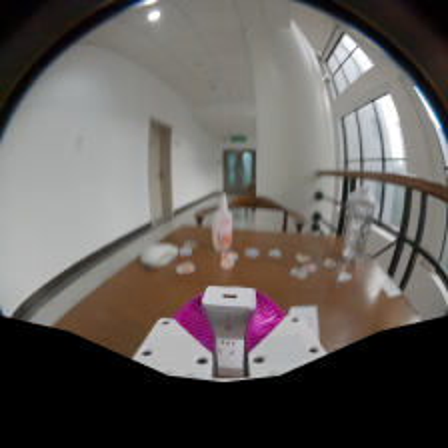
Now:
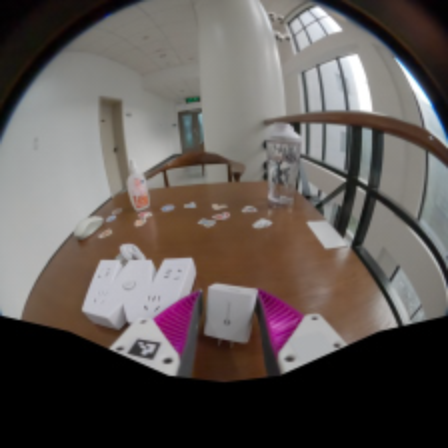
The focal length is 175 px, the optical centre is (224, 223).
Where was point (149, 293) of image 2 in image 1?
[290, 340]
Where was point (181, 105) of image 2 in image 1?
[226, 142]
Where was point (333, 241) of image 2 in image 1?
[392, 290]
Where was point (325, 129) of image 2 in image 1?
hidden
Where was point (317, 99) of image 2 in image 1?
[355, 146]
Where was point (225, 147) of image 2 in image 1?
[278, 193]
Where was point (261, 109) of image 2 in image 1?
[315, 159]
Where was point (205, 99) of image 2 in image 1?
[261, 142]
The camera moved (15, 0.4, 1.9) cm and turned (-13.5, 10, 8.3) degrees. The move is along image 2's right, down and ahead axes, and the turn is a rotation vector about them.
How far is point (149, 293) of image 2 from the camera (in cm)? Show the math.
In image 1: (290, 340)
Lens distortion: too large to triangulate
Depth ≈ 18.0 cm
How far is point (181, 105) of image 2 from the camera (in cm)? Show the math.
In image 1: (226, 142)
Lens distortion: too large to triangulate
Depth ≈ 587.9 cm
